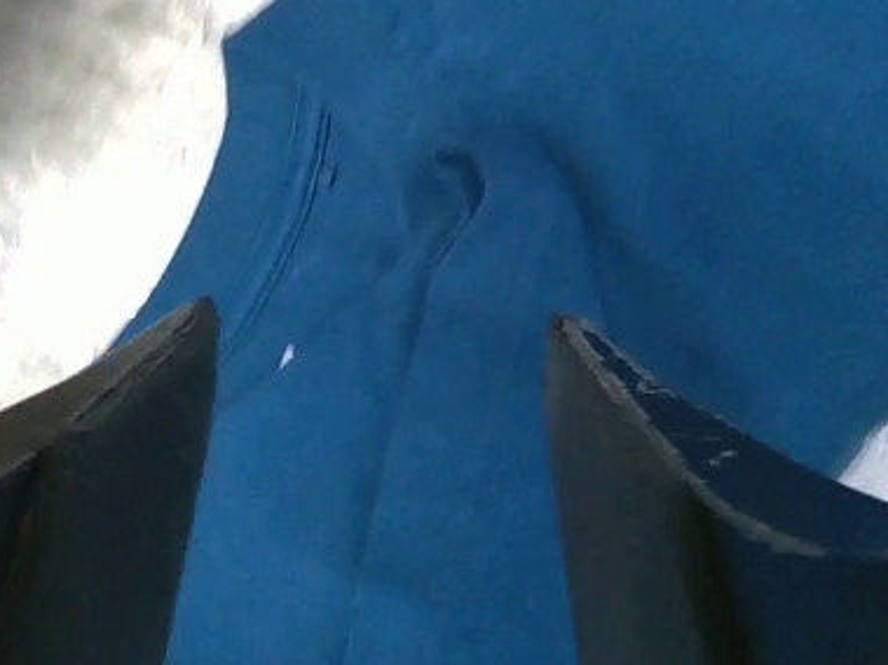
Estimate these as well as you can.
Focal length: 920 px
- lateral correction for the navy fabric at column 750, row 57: right
